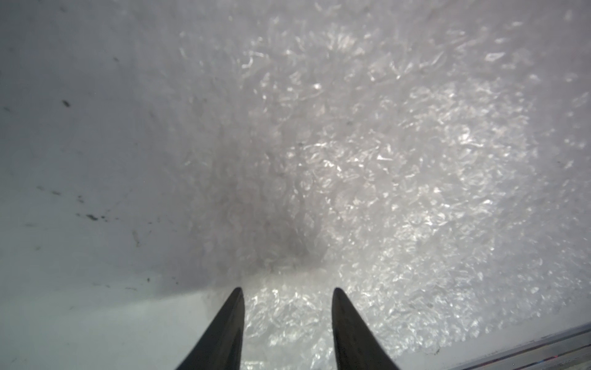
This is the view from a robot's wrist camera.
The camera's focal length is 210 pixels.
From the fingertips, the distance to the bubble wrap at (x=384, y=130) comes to 8.1 centimetres.
